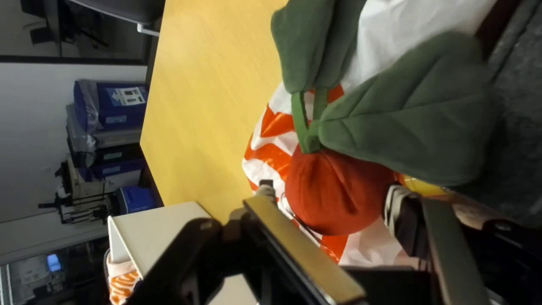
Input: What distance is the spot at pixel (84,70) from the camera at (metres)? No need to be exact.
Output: It's about 3.6 m away.
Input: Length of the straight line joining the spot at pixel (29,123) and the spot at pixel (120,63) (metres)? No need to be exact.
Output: Just about 1.3 m.
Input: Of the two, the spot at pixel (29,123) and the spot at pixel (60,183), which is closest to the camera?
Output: The spot at pixel (29,123) is closer to the camera.
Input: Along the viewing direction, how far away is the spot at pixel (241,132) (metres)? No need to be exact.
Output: About 0.5 m.
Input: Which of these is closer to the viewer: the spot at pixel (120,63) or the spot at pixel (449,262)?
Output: The spot at pixel (449,262) is nearer the lens.
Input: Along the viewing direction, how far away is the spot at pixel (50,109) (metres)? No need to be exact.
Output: It's roughly 3.7 m from the lens.
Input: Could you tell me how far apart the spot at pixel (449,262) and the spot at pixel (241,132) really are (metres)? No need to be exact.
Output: Roughly 0.4 m.
